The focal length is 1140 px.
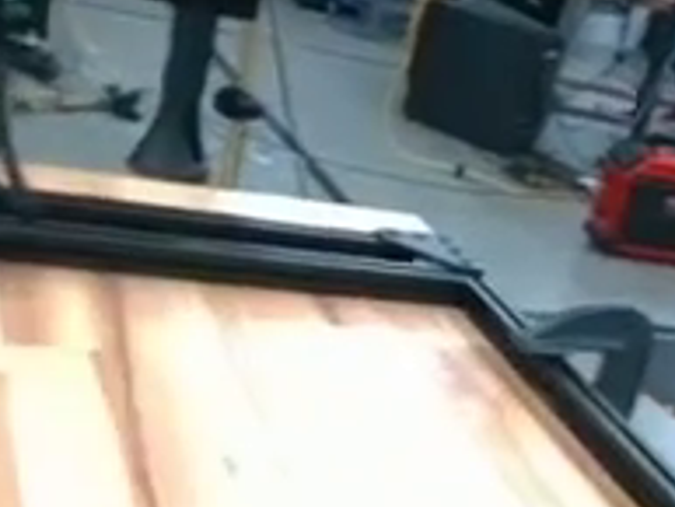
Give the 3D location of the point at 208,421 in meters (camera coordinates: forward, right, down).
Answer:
(0.526, -0.059, 0.078)

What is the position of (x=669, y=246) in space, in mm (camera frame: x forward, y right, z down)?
(3612, 1075, -21)

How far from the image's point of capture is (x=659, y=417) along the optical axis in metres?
2.564

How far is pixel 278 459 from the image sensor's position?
0.505 m

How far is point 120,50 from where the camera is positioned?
3.815m

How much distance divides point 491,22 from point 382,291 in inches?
140.44

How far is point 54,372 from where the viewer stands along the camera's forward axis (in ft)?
1.762

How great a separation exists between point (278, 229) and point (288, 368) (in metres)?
0.169

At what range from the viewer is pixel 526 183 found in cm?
408.8

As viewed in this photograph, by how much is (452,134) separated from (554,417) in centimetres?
373.3

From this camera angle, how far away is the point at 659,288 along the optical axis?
3.384 m

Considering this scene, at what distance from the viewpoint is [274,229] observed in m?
0.747

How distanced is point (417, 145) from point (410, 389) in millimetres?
3670

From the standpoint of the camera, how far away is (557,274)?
10.695 feet

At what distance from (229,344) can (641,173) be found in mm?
3087

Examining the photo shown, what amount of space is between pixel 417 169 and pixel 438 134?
1.544 feet

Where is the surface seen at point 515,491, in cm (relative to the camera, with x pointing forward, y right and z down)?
(52.7, 8.5, 11.3)

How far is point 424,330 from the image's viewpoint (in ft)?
2.245
